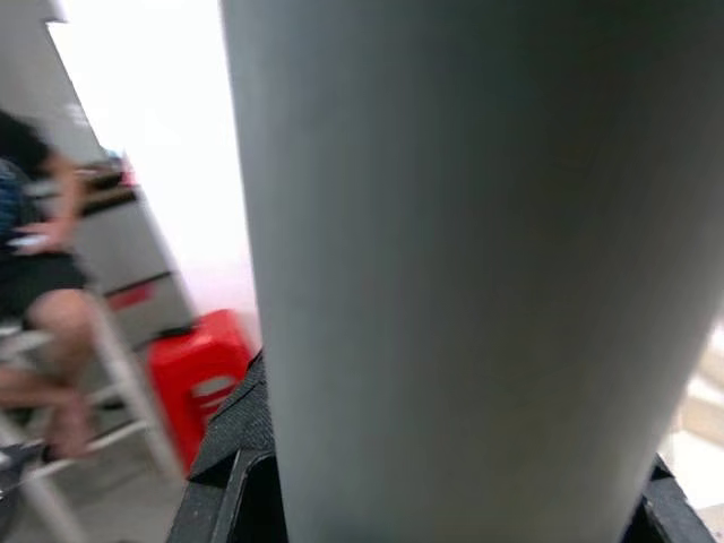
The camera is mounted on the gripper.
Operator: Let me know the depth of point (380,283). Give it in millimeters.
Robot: 46 millimeters
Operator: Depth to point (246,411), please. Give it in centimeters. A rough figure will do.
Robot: 7 centimeters
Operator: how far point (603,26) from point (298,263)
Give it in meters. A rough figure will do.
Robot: 0.04 meters
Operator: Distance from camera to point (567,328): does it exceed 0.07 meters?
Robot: no
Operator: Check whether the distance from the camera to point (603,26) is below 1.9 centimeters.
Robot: no
